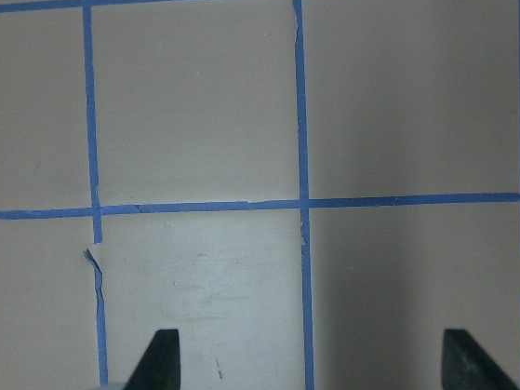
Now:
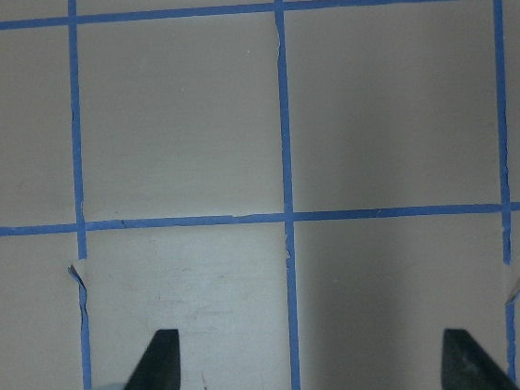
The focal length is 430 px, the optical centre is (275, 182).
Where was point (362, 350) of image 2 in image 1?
[376, 337]
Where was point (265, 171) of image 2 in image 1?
[281, 157]
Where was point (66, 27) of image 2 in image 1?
[80, 9]
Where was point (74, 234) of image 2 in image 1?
[90, 218]
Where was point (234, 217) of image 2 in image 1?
[249, 203]
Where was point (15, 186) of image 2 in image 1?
[30, 170]
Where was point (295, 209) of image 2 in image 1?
[310, 196]
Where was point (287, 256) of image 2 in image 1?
[303, 242]
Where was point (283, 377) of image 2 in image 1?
[296, 362]
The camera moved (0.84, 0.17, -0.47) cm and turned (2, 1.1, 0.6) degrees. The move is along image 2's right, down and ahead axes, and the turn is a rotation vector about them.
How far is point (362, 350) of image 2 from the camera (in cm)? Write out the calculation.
In image 1: (376, 337)
Lens distortion: small
Corrected for the turn = (376, 337) rotated by (-2, -1.1, -0.6) degrees = (370, 352)
Disparity in x = 370 - 362 = 8 px, too small to triangulate
Estimated depth ≈ 48.7 cm
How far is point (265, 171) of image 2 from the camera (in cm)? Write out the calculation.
In image 1: (281, 157)
Lens distortion: small
Corrected for the turn = (281, 157) rotated by (-2, -1.1, -0.6) degrees = (273, 172)
Disparity in x = 273 - 265 = 8 px, too small to triangulate
Estimated depth ≈ 49.1 cm
